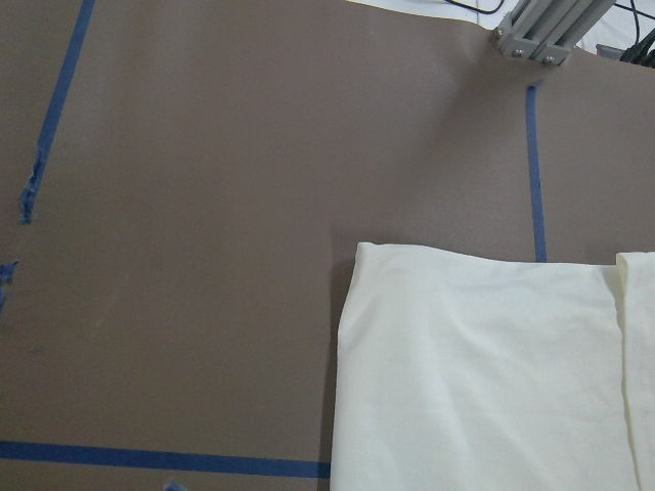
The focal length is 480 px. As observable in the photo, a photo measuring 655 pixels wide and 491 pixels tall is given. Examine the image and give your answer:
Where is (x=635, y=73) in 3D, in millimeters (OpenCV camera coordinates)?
(316, -180, 486)

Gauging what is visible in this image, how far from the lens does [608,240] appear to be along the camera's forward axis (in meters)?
0.42

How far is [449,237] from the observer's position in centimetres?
38.8

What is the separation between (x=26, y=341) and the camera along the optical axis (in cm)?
30.4

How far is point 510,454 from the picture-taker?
337 mm

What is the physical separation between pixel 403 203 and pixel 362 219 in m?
0.04

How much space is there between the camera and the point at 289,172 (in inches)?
14.89

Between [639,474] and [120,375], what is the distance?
38.0 centimetres

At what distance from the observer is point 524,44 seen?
0.44 m

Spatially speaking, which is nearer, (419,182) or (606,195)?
(419,182)

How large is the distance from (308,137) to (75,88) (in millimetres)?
183

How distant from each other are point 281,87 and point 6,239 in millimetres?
235

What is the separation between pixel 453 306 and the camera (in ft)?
1.21

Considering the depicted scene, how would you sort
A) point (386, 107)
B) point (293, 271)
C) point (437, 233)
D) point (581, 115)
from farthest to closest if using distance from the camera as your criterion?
point (581, 115) > point (386, 107) > point (437, 233) > point (293, 271)

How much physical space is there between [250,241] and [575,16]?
0.34 meters

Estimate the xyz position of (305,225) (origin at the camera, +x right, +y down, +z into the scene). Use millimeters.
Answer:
(-17, -18, 367)

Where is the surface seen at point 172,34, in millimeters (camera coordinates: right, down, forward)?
(-130, -179, 397)

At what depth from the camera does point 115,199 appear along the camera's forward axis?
0.34 metres

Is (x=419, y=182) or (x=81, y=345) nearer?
(x=81, y=345)

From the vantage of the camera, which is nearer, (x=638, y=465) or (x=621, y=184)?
(x=638, y=465)

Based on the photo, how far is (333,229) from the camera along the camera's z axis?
14.58 inches

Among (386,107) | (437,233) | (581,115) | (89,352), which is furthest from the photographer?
(581,115)

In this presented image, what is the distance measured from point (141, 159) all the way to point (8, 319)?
0.14 meters
